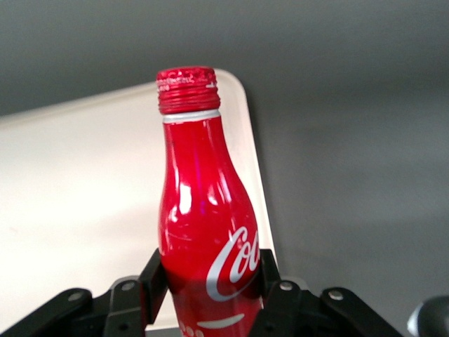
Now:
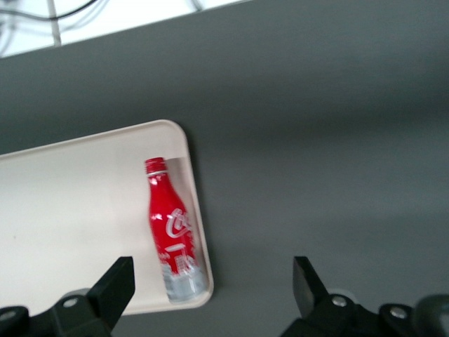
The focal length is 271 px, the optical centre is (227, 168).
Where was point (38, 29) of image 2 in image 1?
out of view
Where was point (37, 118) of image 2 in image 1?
[41, 71]
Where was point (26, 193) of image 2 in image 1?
[27, 170]
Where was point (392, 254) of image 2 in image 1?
out of view
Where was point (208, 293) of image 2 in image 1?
hidden
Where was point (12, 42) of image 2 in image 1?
out of view
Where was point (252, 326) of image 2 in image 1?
out of view
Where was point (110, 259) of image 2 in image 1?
[139, 256]
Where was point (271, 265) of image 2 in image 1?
[358, 262]
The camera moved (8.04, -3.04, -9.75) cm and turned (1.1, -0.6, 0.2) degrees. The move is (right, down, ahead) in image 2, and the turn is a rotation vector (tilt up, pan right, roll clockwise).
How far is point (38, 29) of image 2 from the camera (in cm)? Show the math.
Match in image 1: out of view, so can't triangulate
Depth by eye ≈ 43.0 cm
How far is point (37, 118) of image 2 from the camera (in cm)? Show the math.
Match in image 1: (41, 71)
Lens distortion: small
With the camera's turn undone = (41, 71) rotated by (-1.1, 0.6, -0.2) degrees = (46, 78)
Parallax in y = 78 - 118 = -40 px
Pixels from centre = 78 - 168 = -90 px
Depth = (focal length · move down - pixels from centre · move ahead) / parallax = (271 · (-3.04) - (-90) · (-9.75)) / (-40) = (-823.84 - 877.5) / (-40) = -1701.34 / (-40) = 42.5 cm
